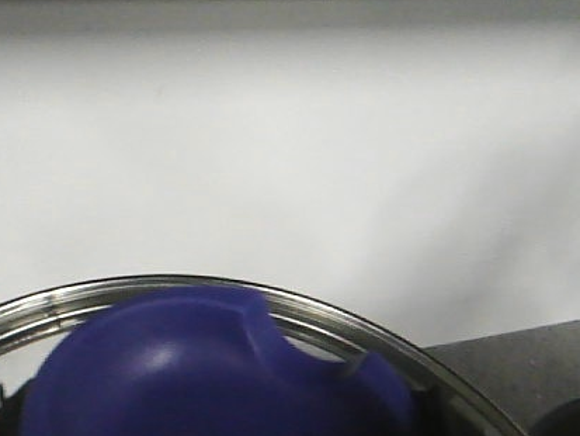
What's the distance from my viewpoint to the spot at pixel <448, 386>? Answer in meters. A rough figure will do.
0.19 meters
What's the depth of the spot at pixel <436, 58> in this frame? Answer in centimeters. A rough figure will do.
43 centimeters
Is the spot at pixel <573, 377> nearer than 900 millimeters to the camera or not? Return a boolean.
true
